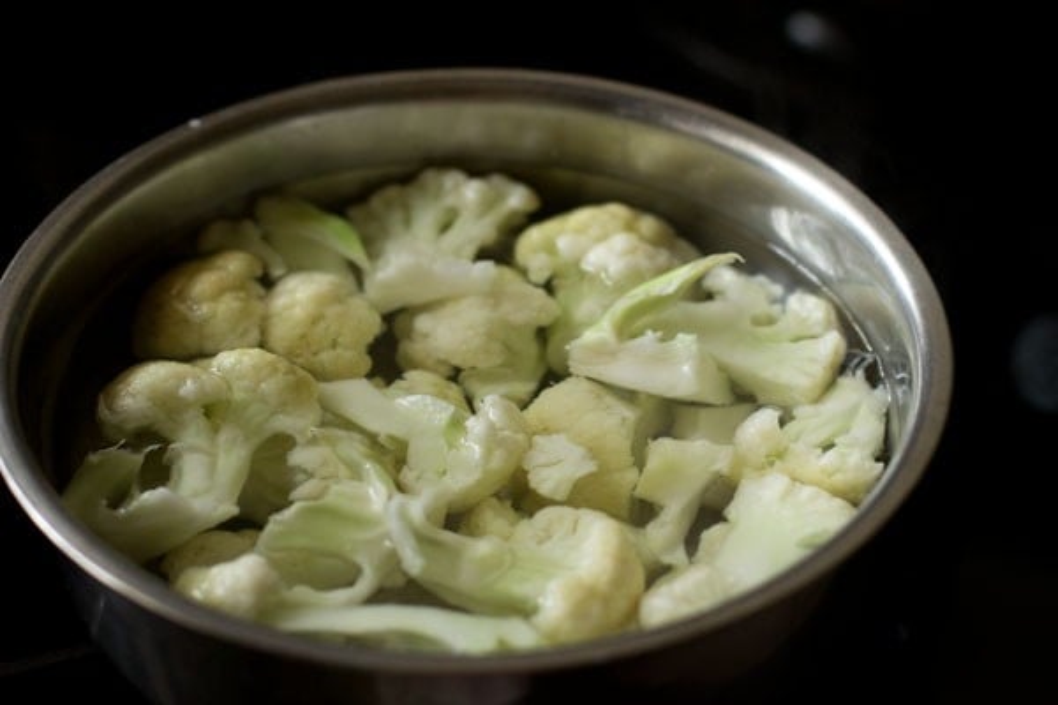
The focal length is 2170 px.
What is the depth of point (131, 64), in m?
0.60
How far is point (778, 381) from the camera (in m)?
0.50
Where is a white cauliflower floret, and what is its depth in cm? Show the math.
Pixel: (715, 339)
Opposite edges: (570, 342), (841, 342)
Apparent size = 841 − 570 = 271 px
Real size ≈ 6.3 cm
Depth = focal length × real size ÷ apparent size = 2170 × 6.3 ÷ 271 = 50.4 cm
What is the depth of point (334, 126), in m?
0.54
